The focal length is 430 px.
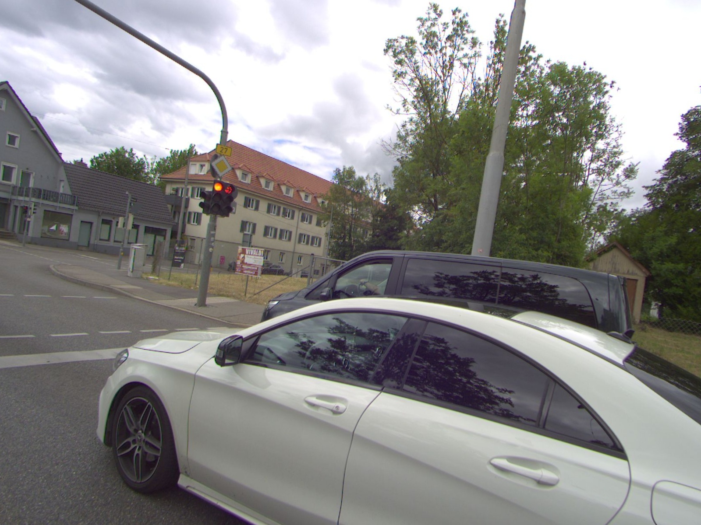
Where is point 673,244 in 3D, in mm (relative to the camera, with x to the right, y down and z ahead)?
(14994, -801, 19246)

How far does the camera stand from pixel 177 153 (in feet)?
210

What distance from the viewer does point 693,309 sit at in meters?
18.9

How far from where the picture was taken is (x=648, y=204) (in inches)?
881

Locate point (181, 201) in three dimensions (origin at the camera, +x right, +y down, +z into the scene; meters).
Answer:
(-19.35, -6.75, 51.11)

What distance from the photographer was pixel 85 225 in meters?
39.1

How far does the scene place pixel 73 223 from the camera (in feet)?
125

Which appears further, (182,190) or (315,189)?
(315,189)

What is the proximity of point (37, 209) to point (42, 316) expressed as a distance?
112ft

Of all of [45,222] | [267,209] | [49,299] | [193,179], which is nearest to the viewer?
[49,299]

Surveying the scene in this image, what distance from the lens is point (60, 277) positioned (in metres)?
14.9

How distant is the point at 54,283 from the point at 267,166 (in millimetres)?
48344

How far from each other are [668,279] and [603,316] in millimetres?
20371

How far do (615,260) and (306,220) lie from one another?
46.4 metres

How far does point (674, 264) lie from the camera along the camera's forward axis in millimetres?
18692

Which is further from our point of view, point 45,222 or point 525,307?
point 45,222

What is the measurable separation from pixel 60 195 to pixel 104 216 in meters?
3.87

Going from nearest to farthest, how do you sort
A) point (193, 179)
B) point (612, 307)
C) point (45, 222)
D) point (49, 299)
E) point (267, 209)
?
point (612, 307)
point (49, 299)
point (45, 222)
point (193, 179)
point (267, 209)

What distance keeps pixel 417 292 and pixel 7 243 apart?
4105cm

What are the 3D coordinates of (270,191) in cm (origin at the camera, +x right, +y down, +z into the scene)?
(-1023, -874, 5660)

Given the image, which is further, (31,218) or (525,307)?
(31,218)

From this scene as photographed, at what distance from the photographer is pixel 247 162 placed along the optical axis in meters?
56.2

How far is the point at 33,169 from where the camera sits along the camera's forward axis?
39.0 meters
